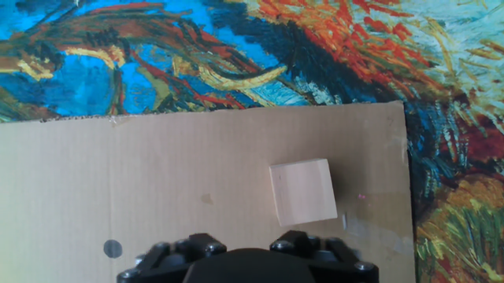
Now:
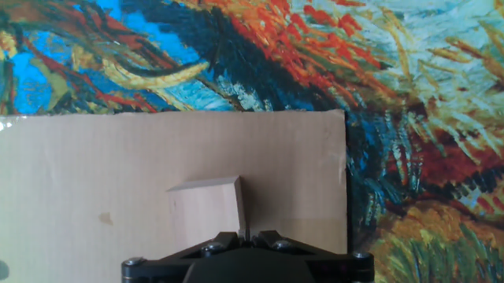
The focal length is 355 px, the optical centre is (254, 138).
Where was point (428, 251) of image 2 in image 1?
[478, 217]
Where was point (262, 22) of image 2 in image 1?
[330, 31]
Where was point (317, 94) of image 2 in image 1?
[379, 89]
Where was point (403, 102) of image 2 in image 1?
[449, 93]
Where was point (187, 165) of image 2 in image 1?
[273, 152]
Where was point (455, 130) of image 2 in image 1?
[493, 115]
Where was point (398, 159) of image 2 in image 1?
[448, 140]
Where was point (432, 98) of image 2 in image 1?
[472, 89]
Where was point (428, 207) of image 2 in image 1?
[475, 180]
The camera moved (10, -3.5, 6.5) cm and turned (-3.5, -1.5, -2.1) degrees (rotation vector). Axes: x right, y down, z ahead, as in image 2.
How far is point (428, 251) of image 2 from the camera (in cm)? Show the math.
In image 1: (478, 217)
Lens distortion: small
Without the rotation = (478, 217) rotated by (3.5, 1.5, 2.1) degrees = (486, 204)
Disparity in x = 486 - 428 = 58 px
Pixels from centre = 486 - 254 = 232 px
Depth = (focal length * move right - pixels from centre * move ahead) / disparity = (355 * 10 - 232 * 6.5) / 58 = (3550 - 1508) / 58 = 2042 / 58 = 35.2 cm
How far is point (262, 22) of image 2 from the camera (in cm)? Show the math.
In image 1: (330, 31)
Lens distortion: small
Without the rotation = (330, 31) rotated by (3.5, 1.5, 2.1) degrees = (346, 9)
Disparity in x = 346 - 262 = 84 px
Pixels from centre = 346 - 254 = 92 px
Depth = (focal length * move right - pixels from centre * move ahead) / disparity = (355 * 10 - 92 * 6.5) / 84 = (3550 - 598) / 84 = 2952 / 84 = 35.1 cm
